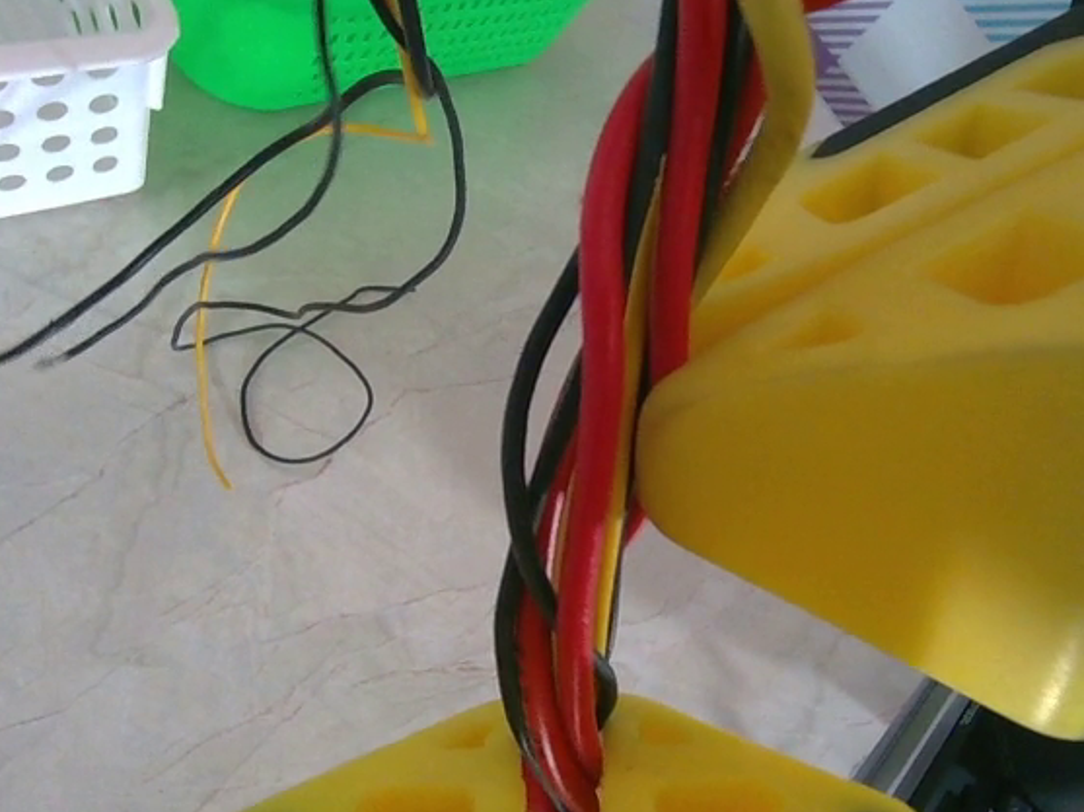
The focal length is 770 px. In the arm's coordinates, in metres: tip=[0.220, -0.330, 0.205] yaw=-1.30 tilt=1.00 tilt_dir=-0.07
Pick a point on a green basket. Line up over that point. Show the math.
Green basket: at (248, 34)
Going straight down, the gripper lands at: (561, 739)
Error right in the picture ≈ -0.060 m
Error up in the picture ≈ 0.236 m
Picture right, in the arm's axes = (cos(yaw), sin(yaw)) = (cos(-1.30), sin(-1.30)) = (0.267, -0.964)
Picture up, in the arm's axes = (-sin(yaw), cos(yaw)) = (0.964, 0.267)
Move = error right · picture right + error up · picture up = -0.060 · (0.267, -0.964) + 0.236 · (0.964, 0.267) = (0.211, 0.121) m
New position = tip + move = (0.220, -0.330) + (0.211, 0.121) = (0.431, -0.209) m
Distance to move = √(0.211² + 0.121²) = 0.243 m
Already lined up (within 0.02 m)? 0.243 ≥ 0.02, so no
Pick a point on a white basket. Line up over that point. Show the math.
White basket: at (53, 63)
Going straight down, the gripper lands at: (561, 739)
Error right in the picture ≈ -0.102 m
Error up in the picture ≈ 0.175 m
Picture right, in the arm's axes = (cos(yaw), sin(yaw)) = (cos(-1.30), sin(-1.30)) = (0.267, -0.964)
Picture up, in the arm's axes = (-sin(yaw), cos(yaw)) = (0.964, 0.267)
Move = error right · picture right + error up · picture up = -0.102 · (0.267, -0.964) + 0.175 · (0.964, 0.267) = (0.141, 0.145) m
New position = tip + move = (0.220, -0.330) + (0.141, 0.145) = (0.361, -0.185) m
Distance to move = √(0.141² + 0.145²) = 0.202 m
Already lined up (within 0.02 m)? 0.202 ≥ 0.02, so no
